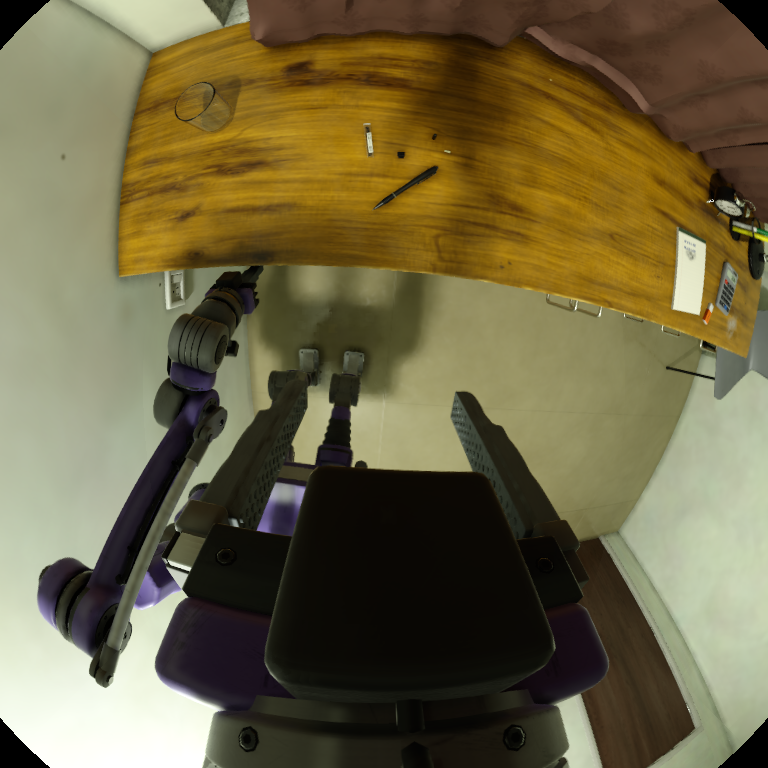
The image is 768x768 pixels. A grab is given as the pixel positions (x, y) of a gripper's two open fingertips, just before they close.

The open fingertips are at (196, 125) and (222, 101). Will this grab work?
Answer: No

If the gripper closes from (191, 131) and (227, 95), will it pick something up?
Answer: Yes

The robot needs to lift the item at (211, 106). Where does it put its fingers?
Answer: [[192, 131], [228, 97]]

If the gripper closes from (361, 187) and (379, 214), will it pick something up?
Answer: No

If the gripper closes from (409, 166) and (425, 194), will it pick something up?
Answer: Yes

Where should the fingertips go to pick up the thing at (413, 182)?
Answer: [[407, 172], [416, 195]]

